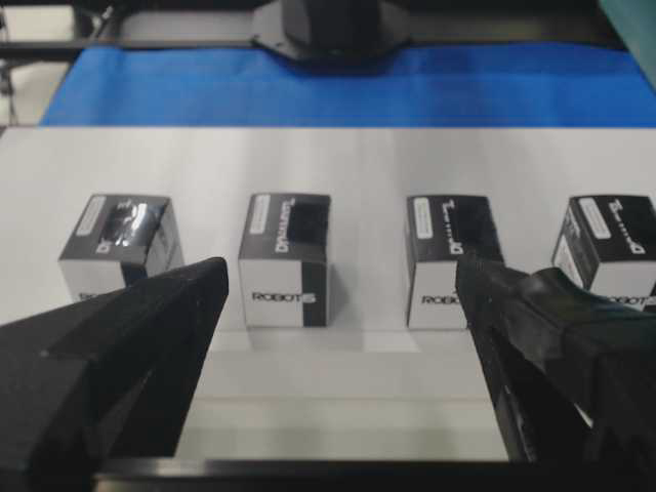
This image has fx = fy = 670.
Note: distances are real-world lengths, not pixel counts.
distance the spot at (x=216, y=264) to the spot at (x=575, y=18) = 92.3 cm.
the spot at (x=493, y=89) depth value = 76.7 cm.
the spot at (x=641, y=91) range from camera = 77.1 cm.
